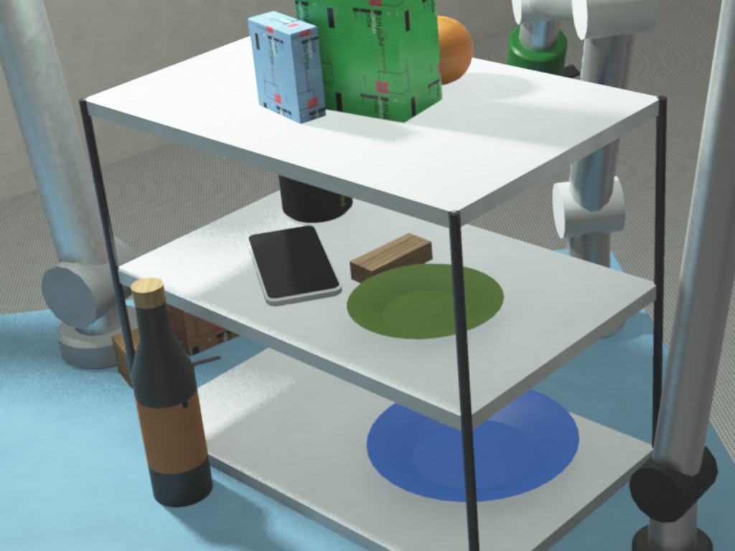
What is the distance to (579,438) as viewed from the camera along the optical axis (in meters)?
1.380

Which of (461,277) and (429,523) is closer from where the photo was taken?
(461,277)

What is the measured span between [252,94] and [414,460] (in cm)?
38.9

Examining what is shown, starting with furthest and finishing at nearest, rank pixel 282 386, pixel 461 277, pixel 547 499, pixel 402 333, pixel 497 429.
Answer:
pixel 282 386 → pixel 497 429 → pixel 547 499 → pixel 402 333 → pixel 461 277

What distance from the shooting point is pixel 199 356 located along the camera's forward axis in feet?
5.299

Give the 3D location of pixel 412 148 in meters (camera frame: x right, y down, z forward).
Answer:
(0.037, -0.104, 1.136)

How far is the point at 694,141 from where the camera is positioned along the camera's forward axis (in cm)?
413.6

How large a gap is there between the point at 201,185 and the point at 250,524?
2898 mm

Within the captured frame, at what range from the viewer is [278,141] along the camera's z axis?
1174 millimetres

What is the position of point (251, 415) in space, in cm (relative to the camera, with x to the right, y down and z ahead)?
(-12.3, 14.8, 146.8)

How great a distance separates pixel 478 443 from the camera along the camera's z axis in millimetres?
1380

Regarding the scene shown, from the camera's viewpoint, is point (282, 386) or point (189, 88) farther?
point (282, 386)

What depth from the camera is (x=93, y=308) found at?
1565 millimetres

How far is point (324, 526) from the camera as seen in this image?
4.302ft

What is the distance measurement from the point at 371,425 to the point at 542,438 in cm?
18.0

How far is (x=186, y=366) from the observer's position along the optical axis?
4.292 feet

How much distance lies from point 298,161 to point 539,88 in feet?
0.803
